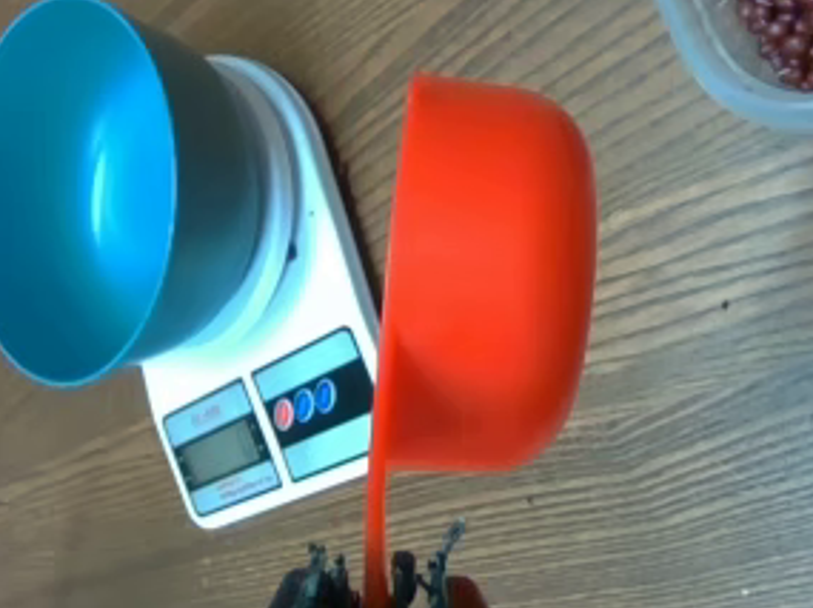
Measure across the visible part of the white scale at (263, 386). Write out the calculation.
Physical size ≈ 20.8 cm
Edge pixels: (245, 518), (285, 84)
Size in pixels = sqrt((285 - 245)^2 + (518 - 84)^2) = 436 px
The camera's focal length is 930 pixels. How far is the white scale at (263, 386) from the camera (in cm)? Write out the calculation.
Depth = focal length * physical size / size in pixels = 930 * 20.8 / 436 = 44.4 cm
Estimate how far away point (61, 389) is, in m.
0.58
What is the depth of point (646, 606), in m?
0.34
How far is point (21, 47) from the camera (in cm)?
42.0
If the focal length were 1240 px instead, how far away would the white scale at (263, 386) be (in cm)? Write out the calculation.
Depth = focal length * physical size / size in pixels = 1240 * 20.8 / 436 = 59.2 cm
